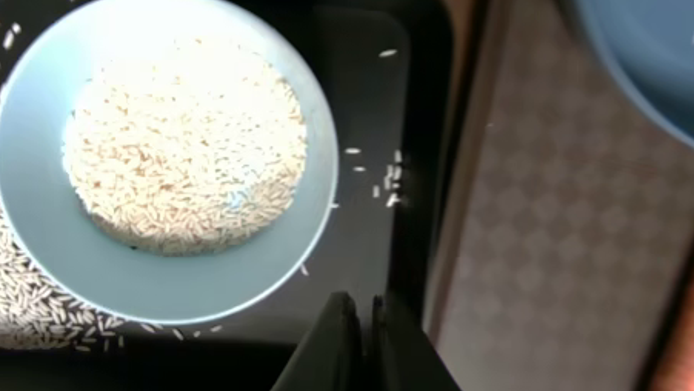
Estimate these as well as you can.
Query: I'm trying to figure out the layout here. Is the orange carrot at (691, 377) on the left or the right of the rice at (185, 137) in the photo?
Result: Right
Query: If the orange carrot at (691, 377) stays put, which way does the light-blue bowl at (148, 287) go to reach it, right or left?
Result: Right
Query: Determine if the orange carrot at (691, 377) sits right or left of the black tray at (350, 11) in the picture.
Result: Right
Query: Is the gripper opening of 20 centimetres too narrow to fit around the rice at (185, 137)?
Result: No
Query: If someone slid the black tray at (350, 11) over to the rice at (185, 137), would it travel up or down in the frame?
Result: Down
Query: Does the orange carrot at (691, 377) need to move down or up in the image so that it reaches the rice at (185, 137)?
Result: Up
